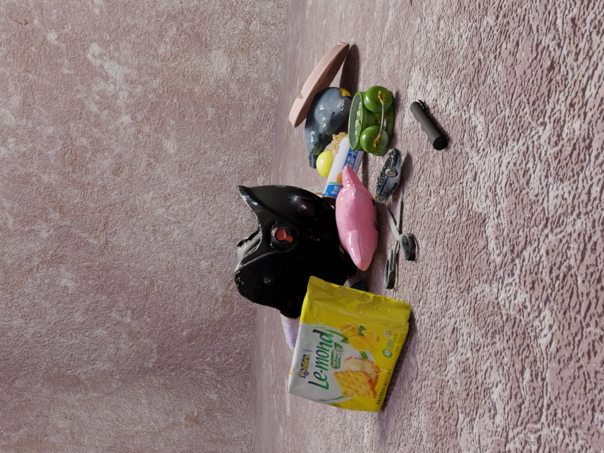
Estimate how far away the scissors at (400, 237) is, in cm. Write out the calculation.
Opposite edges: (401, 187), (387, 288)
Physical size across the line of sight ≈ 16.1 cm
Apparent size = sqrt((401 - 387)^2 + (288 - 187)^2) = 102 px
Focal length ≈ 580 px
Depth = focal length * physical size / apparent size = 580 * 16.1 / 102 = 91.5 cm
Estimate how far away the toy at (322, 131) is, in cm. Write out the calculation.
Opposite edges: (341, 88), (310, 167)
Physical size across the line of sight ≈ 19.5 cm
Apparent size = sqrt((341 - 310)^2 + (167 - 88)^2) = 85 px
Depth = focal length * physical size / apparent size = 580 * 19.5 / 85 = 133.1 cm
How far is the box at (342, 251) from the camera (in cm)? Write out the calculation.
Opposite edges: (310, 187), (350, 285)
Physical size across the line of sight ≈ 23.6 cm
Apparent size = sqrt((350 - 310)^2 + (285 - 187)^2) = 106 px
Depth = focal length * physical size / apparent size = 580 * 23.6 / 106 = 129.1 cm
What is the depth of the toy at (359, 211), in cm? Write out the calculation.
Opposite edges: (352, 168), (361, 271)
Physical size across the line of sight ≈ 18.0 cm
Apparent size = sqrt((361 - 352)^2 + (271 - 168)^2) = 103 px
Depth = focal length * physical size / apparent size = 580 * 18.0 / 103 = 101.4 cm
